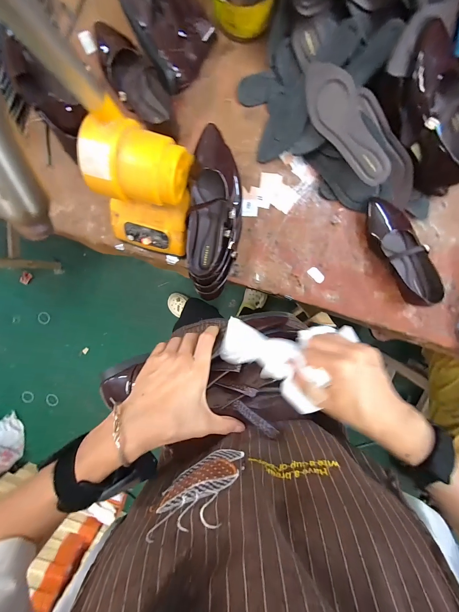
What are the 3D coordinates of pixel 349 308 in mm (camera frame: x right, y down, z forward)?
(285, 5, 599)

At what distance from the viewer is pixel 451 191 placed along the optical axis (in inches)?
21.42

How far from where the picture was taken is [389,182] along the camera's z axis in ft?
1.730

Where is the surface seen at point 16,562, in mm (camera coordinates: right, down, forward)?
(-170, 205, 201)

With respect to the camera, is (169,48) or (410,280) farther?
(410,280)

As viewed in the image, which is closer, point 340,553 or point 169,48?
point 340,553

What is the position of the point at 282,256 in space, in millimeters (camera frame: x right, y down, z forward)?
(124, -117, 593)

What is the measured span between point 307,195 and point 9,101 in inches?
26.44

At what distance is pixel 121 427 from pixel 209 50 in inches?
27.26

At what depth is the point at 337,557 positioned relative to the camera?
0.153 metres

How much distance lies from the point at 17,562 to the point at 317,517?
24.0cm

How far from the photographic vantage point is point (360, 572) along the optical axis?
0.477 feet

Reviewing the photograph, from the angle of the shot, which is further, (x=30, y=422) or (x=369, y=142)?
(x=30, y=422)

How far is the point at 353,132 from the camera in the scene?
0.471 m

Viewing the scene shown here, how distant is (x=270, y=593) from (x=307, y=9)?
2.475 feet

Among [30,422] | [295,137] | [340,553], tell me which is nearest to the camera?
[340,553]

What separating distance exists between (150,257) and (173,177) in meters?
0.235

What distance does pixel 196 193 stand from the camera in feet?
1.576

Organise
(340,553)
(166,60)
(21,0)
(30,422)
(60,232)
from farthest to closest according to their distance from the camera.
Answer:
1. (30,422)
2. (60,232)
3. (166,60)
4. (21,0)
5. (340,553)

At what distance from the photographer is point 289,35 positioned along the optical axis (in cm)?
48.3

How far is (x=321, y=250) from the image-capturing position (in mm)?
585

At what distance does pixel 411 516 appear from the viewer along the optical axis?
0.187 metres

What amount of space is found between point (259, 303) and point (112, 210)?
82.0cm
